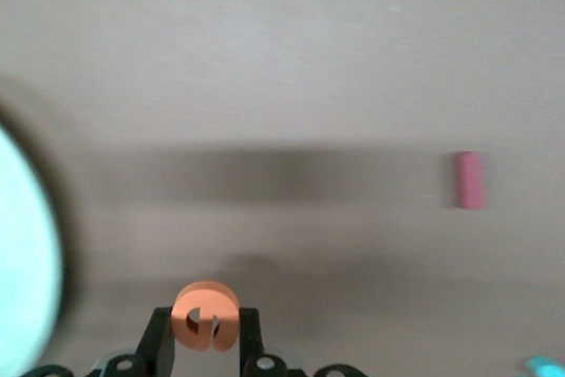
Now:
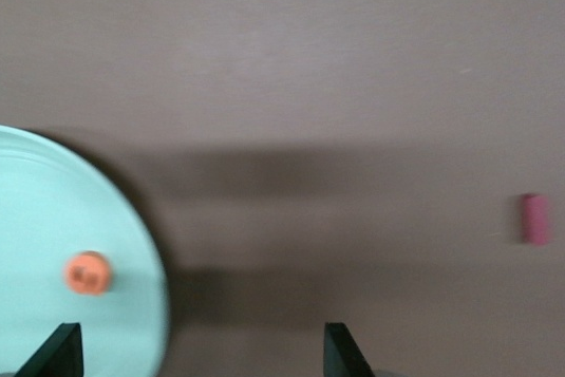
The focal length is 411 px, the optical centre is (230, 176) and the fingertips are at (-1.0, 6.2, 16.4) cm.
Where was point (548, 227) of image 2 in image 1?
[483, 190]
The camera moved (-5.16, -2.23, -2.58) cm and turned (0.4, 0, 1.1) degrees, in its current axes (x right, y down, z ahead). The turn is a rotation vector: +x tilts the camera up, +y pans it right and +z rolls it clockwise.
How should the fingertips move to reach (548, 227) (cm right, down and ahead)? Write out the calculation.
Match in image 1: (483, 190)
Lens distortion: small
Without the rotation = (483, 190) rotated by (-0.4, 0, -1.1) degrees = (483, 188)
Parallax in x = 483 - 548 = -65 px
Pixels from centre = 483 - 230 = 253 px
Depth = (focal length * move right - pixels from centre * move ahead) / parallax = (411 * (-5.16) - 253 * (-2.58)) / (-65) = (-2120.76 - (-652.74)) / (-65) = -1468.02 / (-65) = 22.6 cm
Right of the camera: about 17.7 cm
Down from the camera: about 2.8 cm
From the fingertips = (right, down, depth) - fingertips = (17.7, 2.8, 22.6) - (-1.0, 6.2, 16.4) = (18.7, -3.4, 6.2) cm
Between the fingers? no
